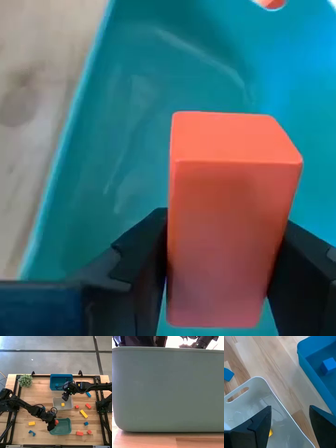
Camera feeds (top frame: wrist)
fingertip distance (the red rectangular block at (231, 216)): 3.6 cm
